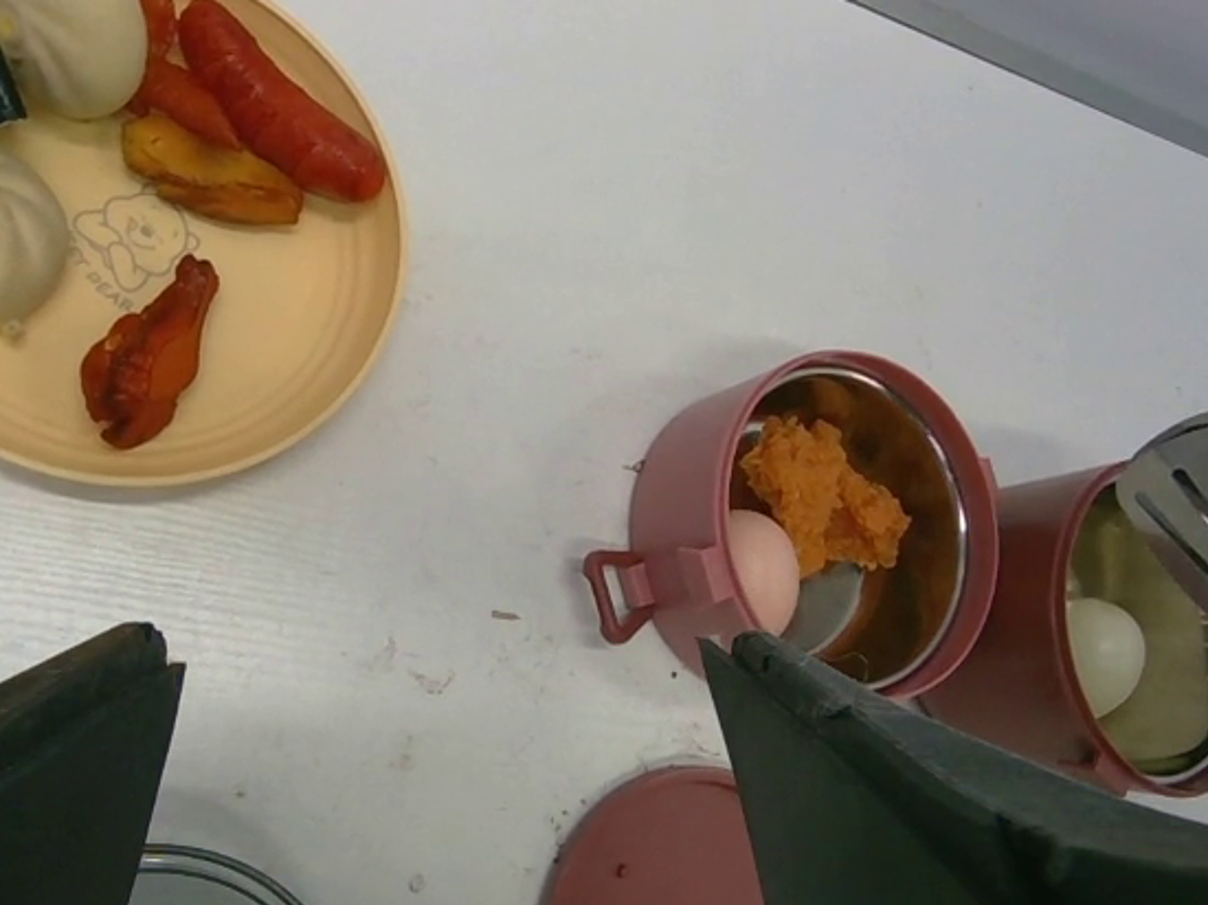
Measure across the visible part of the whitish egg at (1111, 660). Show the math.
True size ≈ 5.1 cm
Opposite edges: (1096, 598), (1121, 701)
Apparent size = √((1121 − 1096)² + (701 − 598)²) = 106 px
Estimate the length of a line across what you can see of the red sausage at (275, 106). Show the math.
True size ≈ 2.7 cm
Opposite edges: (244, 141), (295, 86)
Apparent size = √((295 − 244)² + (141 − 86)²) = 75 px
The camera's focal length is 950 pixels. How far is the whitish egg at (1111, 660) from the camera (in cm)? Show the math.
Depth = focal length × true size ÷ apparent size = 950 × 5.1 ÷ 106 = 45.7 cm
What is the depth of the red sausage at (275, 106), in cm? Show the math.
Depth = focal length × true size ÷ apparent size = 950 × 2.7 ÷ 75 = 34.2 cm
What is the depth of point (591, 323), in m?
0.42
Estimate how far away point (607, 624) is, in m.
0.38
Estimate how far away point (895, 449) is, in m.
0.43
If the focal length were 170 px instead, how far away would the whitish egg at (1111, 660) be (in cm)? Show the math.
Depth = focal length × true size ÷ apparent size = 170 × 5.1 ÷ 106 = 8.2 cm
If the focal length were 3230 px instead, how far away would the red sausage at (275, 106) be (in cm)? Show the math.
Depth = focal length × true size ÷ apparent size = 3230 × 2.7 ÷ 75 = 116.3 cm
